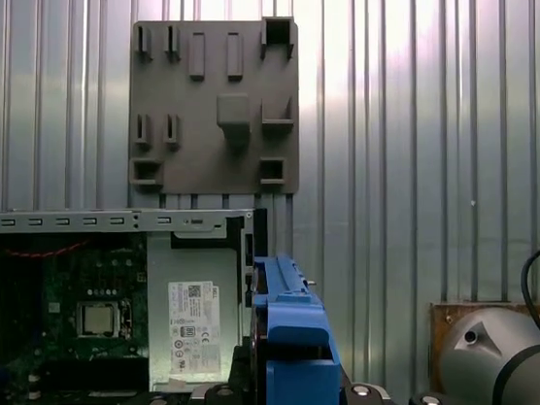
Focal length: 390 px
Could you estimate how far the spot at [404, 383] is from the camera? Roughly is fine.
0.49 metres

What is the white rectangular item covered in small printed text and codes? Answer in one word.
Label

From the camera's point of view, which is nearer: the spot at [315, 57] or the spot at [255, 373]?
the spot at [255, 373]

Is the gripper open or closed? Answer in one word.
Closed

depth of the spot at [286, 346]
Roughly is fine.
0.11 metres

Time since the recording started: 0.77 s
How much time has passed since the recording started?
0.77 s have passed since the recording started.

Camera distance of the spot at [188, 223]? Roughly is fine.
0.31 metres

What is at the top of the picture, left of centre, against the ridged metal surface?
A grey plate with raised blocks

